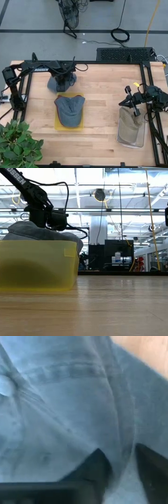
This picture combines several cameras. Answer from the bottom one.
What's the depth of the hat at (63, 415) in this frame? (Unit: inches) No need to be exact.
5
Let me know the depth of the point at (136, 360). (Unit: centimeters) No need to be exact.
11
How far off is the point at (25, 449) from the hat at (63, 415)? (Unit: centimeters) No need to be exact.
6
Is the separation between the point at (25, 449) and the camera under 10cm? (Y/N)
N.
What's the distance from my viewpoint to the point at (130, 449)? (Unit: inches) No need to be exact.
5
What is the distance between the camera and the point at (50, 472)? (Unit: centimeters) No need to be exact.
15
